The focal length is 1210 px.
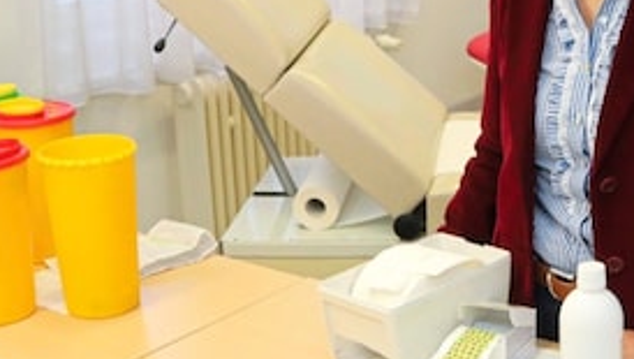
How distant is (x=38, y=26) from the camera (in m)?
3.14

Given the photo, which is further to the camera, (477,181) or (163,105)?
(163,105)

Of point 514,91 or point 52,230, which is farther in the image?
point 52,230

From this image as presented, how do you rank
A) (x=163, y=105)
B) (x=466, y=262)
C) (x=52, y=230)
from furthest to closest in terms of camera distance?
(x=163, y=105) > (x=52, y=230) > (x=466, y=262)

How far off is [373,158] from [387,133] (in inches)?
2.7

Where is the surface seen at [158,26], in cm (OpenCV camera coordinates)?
(-44, -43, 347)

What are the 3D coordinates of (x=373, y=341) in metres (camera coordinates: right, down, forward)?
(0.07, 0.20, 1.52)

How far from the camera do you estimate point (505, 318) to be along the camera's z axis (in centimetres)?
156

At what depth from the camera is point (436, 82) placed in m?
4.63

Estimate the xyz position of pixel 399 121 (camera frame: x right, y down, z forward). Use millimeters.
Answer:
(188, -132, 2766)

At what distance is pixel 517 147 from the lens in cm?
165

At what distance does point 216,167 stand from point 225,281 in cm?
164

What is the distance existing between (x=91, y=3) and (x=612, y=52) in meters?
1.99

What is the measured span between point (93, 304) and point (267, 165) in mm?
1992

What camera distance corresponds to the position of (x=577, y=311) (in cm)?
136

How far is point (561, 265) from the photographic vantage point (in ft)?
5.53

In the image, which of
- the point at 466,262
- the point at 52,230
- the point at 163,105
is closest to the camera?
the point at 466,262

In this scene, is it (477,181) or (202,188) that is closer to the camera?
(477,181)

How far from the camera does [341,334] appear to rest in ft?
5.17

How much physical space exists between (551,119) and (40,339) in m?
0.80

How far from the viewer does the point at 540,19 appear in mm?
1642

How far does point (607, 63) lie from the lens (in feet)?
5.12

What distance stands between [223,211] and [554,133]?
2.14 metres
